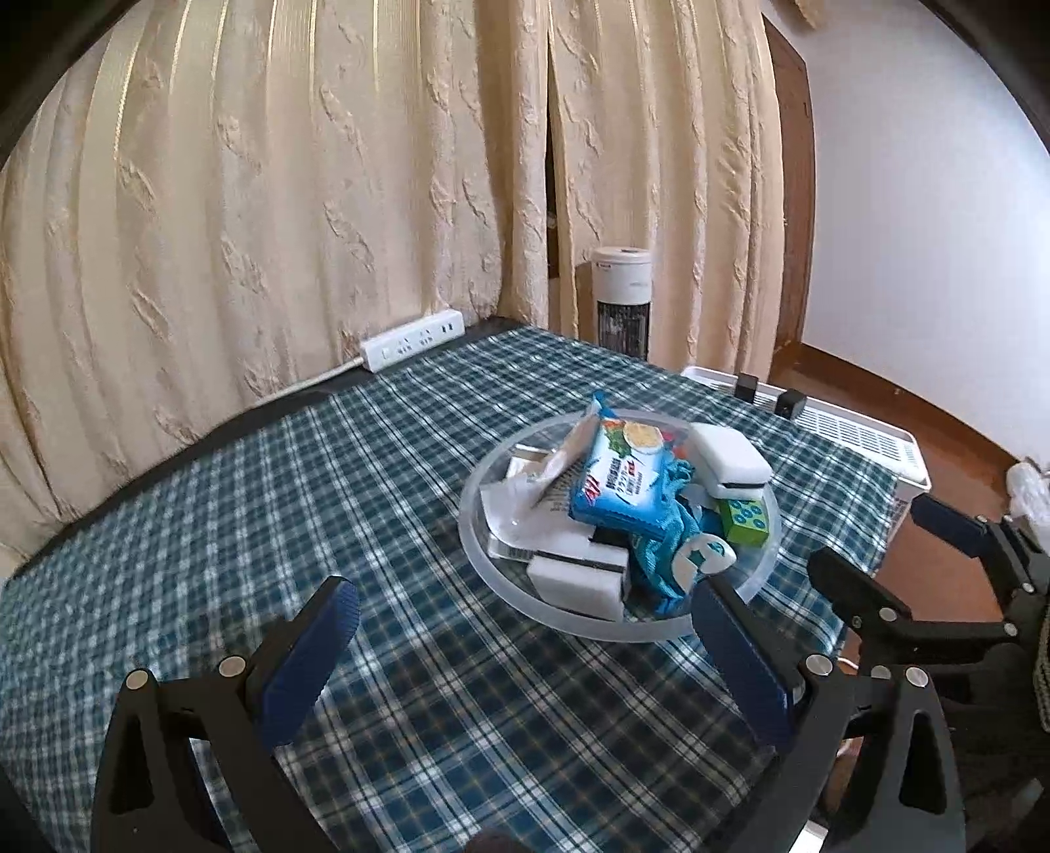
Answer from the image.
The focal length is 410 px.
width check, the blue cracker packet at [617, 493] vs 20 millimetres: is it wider Yes.
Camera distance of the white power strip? 632 millimetres.
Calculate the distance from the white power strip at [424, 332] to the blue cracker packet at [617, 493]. 527 millimetres.
